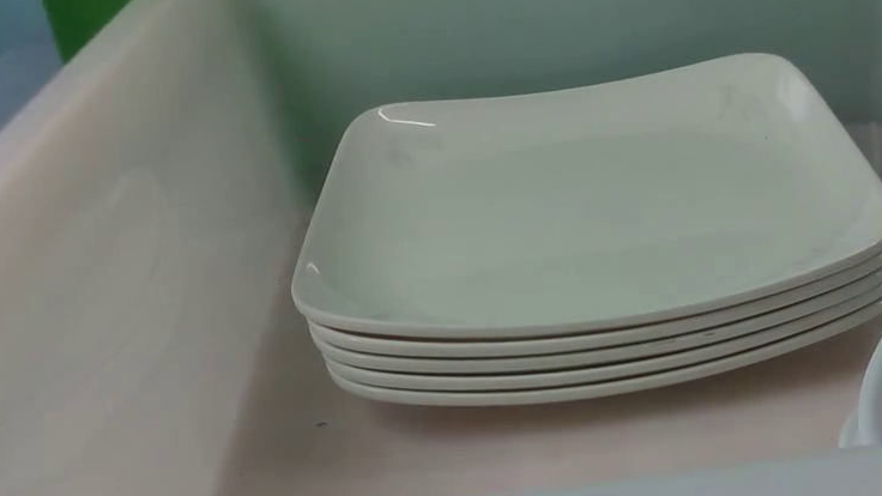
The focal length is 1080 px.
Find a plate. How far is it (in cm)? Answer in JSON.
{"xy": [641, 200], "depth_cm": 49.0}
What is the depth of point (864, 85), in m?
0.595
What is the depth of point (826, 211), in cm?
44.7
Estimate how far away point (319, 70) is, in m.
0.583
